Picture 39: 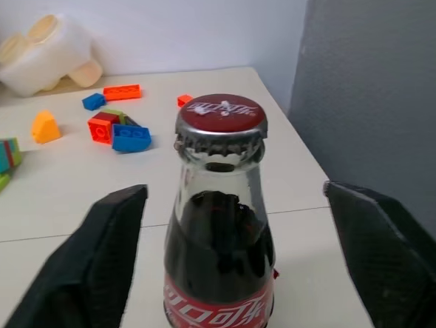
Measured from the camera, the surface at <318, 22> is 0.533m away.
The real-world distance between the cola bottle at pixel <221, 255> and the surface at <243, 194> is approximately 0.024m.
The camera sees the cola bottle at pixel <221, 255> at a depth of 0.104m.
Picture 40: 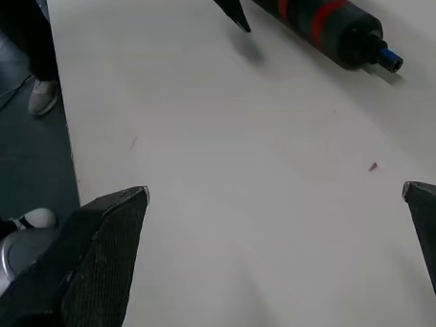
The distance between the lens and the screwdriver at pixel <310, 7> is 0.248m.
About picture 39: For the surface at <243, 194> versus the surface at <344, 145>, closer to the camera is the surface at <243, 194>.
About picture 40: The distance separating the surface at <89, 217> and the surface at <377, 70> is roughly 0.219m.
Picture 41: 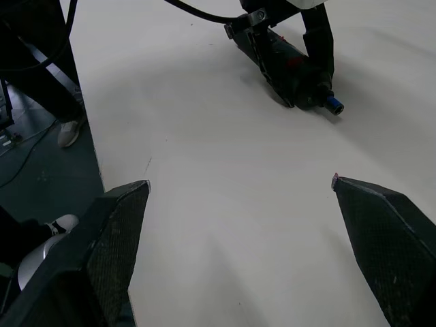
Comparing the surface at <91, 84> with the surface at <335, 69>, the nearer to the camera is the surface at <335, 69>.
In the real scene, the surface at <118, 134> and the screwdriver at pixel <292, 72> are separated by 0.172m, point to point.
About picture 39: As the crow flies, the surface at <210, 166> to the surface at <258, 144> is 0.016m.
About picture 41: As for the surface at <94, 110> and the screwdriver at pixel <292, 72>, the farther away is the surface at <94, 110>.
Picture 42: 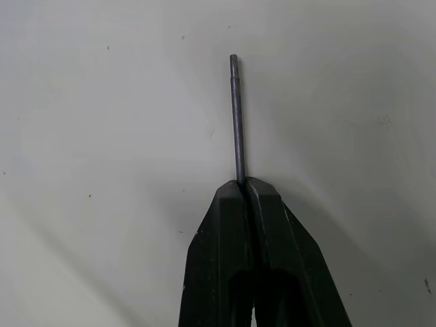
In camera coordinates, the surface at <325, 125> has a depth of 0.091m.
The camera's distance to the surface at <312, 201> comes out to 0.095m.
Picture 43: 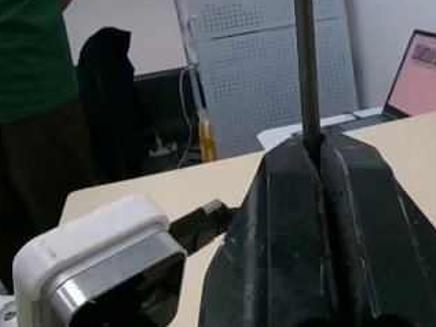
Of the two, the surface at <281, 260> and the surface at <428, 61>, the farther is the surface at <428, 61>.
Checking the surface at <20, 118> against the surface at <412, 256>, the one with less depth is the surface at <412, 256>.
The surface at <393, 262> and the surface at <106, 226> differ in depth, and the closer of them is the surface at <393, 262>.
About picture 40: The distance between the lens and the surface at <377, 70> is 0.238m.
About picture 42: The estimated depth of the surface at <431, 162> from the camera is 0.088m.
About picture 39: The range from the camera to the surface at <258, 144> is 0.091m.
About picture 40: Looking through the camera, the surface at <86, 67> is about 0.308m away.
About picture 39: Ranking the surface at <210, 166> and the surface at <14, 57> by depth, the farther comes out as the surface at <14, 57>.
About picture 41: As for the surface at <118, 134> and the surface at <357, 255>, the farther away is the surface at <118, 134>.
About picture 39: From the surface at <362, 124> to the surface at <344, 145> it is 0.065m.
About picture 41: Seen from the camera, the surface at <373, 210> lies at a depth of 0.077m.
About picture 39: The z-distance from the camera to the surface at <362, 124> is 0.463m.
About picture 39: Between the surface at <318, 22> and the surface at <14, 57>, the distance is 0.523m.
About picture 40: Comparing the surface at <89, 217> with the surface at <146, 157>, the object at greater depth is the surface at <146, 157>.
